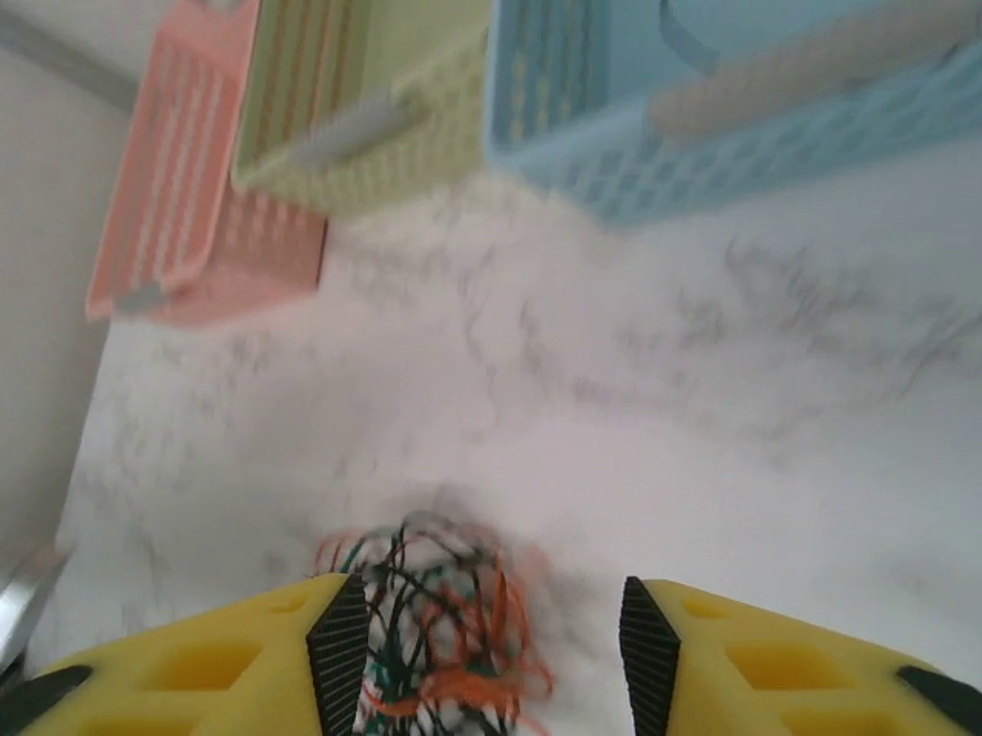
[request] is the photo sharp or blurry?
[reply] it's rather blurry, especially around the top.
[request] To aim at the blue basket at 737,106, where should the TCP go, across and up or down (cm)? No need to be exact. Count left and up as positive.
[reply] [-7, 7]
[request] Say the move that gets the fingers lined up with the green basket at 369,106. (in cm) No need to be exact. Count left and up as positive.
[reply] [6, 6]
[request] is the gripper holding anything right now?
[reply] it doesn't look like it, the jaws are open
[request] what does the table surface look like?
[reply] it's white with grey, marble-like veins.
